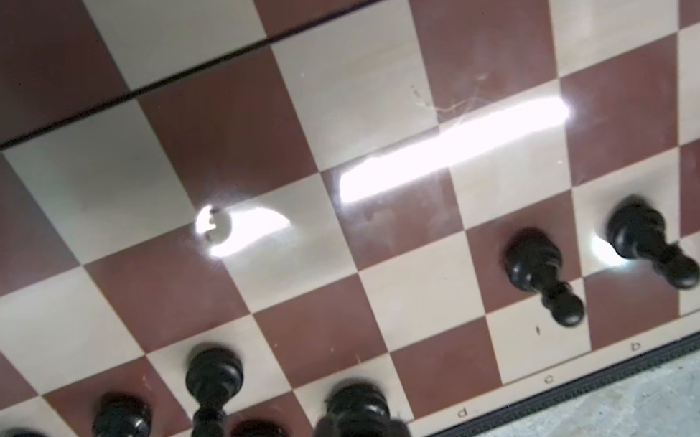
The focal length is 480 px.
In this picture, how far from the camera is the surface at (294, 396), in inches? Depth: 6.1 inches.
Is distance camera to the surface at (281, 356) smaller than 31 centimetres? yes
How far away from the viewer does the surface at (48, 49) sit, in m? Roughly 0.096 metres.
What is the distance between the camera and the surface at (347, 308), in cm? 14.0 centimetres or so.
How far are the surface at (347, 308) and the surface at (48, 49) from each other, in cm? Looks like 9.3 centimetres.
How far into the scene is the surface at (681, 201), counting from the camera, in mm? It's roughly 139 millimetres from the lens.
